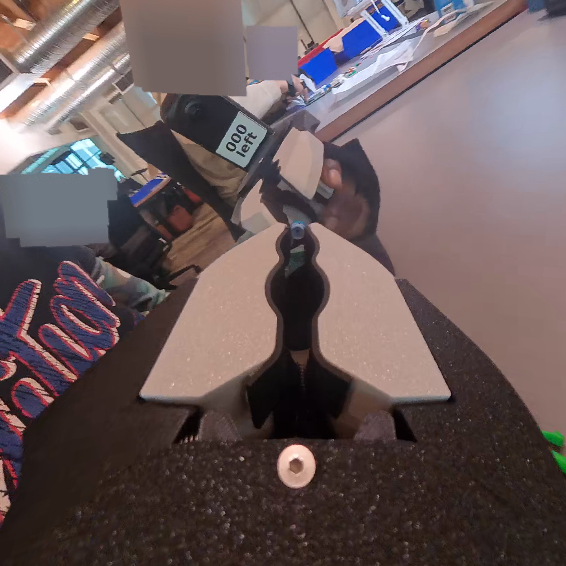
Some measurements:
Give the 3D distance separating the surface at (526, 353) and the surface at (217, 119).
Around 259 mm.
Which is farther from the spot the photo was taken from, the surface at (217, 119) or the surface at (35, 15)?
The surface at (35, 15).
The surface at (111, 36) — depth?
Around 4500 mm.
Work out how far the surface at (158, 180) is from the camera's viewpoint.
Around 4460 mm.
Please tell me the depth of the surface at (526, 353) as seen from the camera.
Around 165 mm.
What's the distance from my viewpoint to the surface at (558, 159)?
Around 236 mm.
